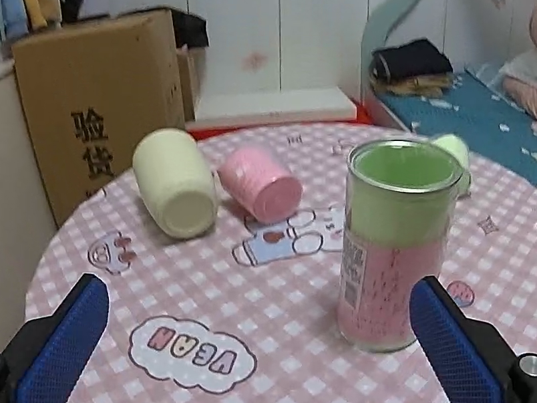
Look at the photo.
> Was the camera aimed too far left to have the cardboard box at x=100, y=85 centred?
no
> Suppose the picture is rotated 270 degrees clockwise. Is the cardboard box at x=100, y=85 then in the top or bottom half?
bottom
